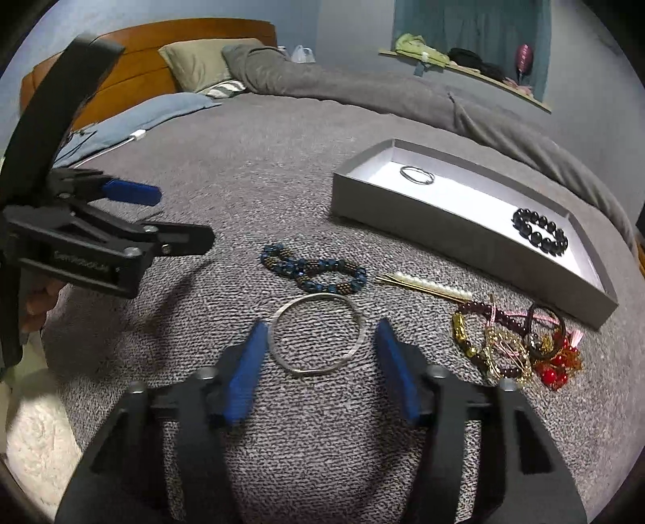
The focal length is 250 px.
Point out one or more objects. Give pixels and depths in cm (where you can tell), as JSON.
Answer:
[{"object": "grey tray", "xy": [407, 229], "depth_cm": 17.5}, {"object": "grey bed cover", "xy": [250, 169], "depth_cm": 28.5}, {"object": "thin ring bracelet", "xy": [417, 176]}, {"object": "black bead bracelet", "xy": [539, 231]}, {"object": "pearl hairpin", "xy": [431, 287], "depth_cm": 14.3}, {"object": "silver bangle", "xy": [318, 335]}]

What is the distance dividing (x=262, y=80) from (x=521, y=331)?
1.21m

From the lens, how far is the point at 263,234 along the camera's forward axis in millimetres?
184

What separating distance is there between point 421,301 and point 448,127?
2.237 feet

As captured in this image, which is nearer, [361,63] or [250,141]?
[250,141]

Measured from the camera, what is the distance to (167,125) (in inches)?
22.83

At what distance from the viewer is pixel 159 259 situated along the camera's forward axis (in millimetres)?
157

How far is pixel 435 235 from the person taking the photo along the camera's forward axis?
16.5 cm

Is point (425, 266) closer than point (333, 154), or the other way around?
point (425, 266)

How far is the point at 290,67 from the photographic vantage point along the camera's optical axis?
908mm

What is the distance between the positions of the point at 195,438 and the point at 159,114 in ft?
3.11

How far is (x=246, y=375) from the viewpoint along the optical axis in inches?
3.23

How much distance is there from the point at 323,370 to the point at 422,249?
0.380 feet

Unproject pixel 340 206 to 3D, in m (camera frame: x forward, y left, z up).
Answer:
(0.196, -0.017, 0.046)

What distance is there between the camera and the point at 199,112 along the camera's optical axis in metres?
0.67

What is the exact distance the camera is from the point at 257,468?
77mm

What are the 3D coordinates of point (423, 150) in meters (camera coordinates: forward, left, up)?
(0.294, -0.142, 0.155)

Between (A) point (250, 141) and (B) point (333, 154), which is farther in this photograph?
(A) point (250, 141)
